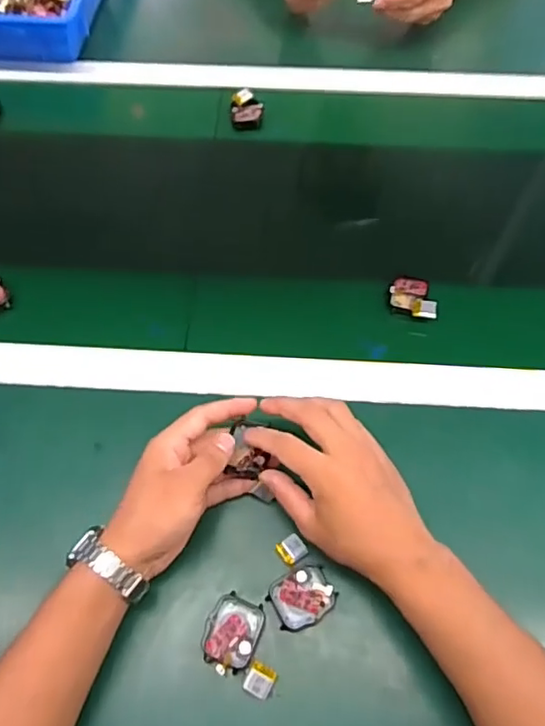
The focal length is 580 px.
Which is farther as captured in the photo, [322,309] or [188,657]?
[322,309]

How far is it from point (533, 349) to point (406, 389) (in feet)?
0.438

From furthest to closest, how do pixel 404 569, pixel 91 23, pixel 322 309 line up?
pixel 91 23, pixel 322 309, pixel 404 569

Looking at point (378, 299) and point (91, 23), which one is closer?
point (378, 299)

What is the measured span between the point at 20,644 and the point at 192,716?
128 mm

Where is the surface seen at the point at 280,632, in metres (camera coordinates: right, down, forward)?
(0.006, 0.197, 0.423)

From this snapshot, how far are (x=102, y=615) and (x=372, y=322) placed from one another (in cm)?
35.7

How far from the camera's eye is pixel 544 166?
80.9cm

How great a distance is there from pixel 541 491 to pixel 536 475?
0.013 meters

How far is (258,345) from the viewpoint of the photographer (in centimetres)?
56.3

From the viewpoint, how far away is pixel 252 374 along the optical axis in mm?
556

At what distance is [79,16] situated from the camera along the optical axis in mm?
720

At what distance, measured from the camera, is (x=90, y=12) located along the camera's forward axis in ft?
2.484

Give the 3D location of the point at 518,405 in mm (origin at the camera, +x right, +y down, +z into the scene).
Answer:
(215, 37, 509)

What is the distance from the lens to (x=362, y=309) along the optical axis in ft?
1.939

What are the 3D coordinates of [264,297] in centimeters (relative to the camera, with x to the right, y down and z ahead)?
(-0.9, -6.8, 60.0)

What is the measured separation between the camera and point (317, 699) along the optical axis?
404 millimetres

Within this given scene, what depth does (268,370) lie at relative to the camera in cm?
55.7

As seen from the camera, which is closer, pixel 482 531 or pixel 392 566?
pixel 392 566

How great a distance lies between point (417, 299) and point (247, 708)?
1.229 ft

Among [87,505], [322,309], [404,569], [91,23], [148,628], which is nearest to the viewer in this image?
[404,569]

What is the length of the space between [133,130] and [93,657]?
0.578 metres

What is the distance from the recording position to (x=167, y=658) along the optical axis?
1.368 feet
